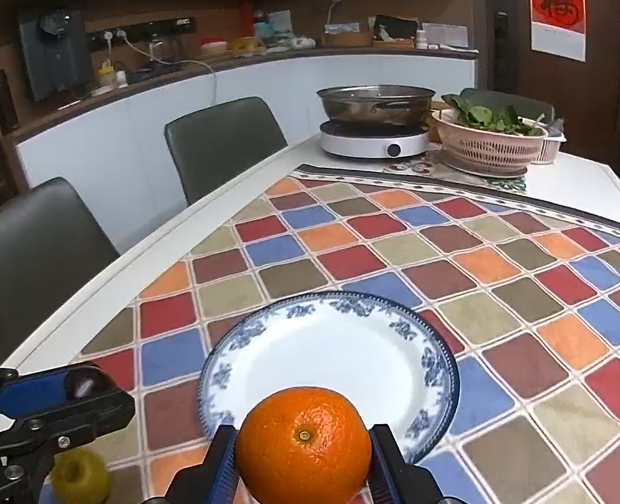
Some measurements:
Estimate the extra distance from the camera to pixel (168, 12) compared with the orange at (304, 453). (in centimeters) About 143.7 cm.
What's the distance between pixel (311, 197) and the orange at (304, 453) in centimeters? About 59.0 cm apart.
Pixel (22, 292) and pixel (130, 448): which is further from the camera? Pixel (22, 292), it's more distant.
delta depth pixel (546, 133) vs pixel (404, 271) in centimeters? 21.4 cm more distance.
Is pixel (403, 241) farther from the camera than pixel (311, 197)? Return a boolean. false
